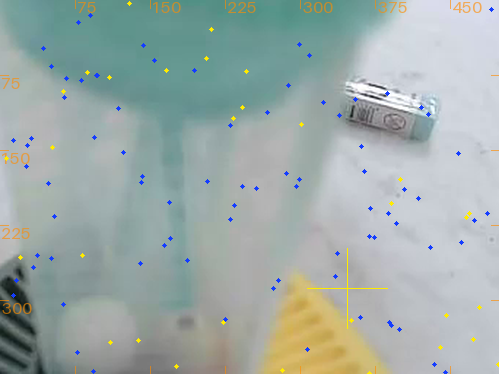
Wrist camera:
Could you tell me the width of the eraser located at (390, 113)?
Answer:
2.0 cm
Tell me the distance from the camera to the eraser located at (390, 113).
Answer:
30.8 cm
